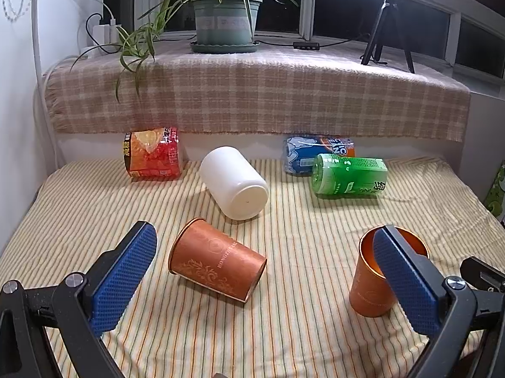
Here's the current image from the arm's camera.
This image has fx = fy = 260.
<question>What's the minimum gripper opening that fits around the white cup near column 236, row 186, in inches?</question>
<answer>approximately 3 in</answer>
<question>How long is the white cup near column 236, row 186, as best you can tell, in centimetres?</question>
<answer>approximately 11 cm</answer>
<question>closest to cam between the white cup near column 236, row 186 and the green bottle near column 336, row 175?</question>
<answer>the white cup</answer>
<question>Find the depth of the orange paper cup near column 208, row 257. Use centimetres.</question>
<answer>approximately 23 cm</answer>
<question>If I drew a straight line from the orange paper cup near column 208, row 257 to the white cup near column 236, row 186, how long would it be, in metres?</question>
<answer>approximately 0.11 m</answer>
